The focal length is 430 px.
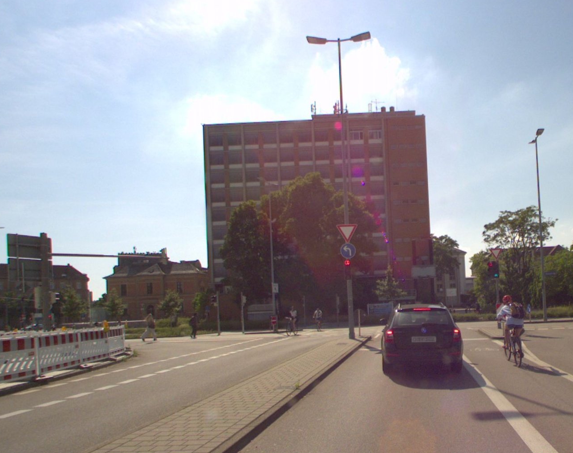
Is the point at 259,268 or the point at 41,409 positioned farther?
the point at 259,268

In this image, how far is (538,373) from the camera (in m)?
7.40

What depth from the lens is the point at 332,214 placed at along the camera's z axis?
57.4 metres

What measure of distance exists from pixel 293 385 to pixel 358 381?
1.40 meters

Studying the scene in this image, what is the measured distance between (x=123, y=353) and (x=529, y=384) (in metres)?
15.6

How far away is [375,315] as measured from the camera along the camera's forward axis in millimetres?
51251

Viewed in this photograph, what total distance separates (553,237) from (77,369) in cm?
7417

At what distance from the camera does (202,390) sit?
328 inches

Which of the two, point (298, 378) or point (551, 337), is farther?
point (551, 337)

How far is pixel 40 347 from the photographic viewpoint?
12252mm

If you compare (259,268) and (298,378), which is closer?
(298,378)

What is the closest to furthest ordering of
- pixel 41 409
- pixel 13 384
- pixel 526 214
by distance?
pixel 41 409
pixel 13 384
pixel 526 214

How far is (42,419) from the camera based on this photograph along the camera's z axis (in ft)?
24.0

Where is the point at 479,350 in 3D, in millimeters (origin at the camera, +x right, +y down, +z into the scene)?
(5544, 3497, 11363)

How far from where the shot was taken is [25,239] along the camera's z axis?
27.1 m

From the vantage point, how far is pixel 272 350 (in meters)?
15.5

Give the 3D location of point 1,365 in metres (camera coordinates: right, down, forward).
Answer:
(-10.42, 5.41, 19.52)

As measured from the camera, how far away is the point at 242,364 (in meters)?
11.9

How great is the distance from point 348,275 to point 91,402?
4917 cm

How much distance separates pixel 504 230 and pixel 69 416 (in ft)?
234

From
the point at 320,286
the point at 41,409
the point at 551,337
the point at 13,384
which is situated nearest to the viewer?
the point at 41,409

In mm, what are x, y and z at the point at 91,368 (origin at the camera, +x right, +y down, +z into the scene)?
(-5470, 4183, 14250)

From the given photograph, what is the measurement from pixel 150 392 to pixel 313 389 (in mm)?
3274
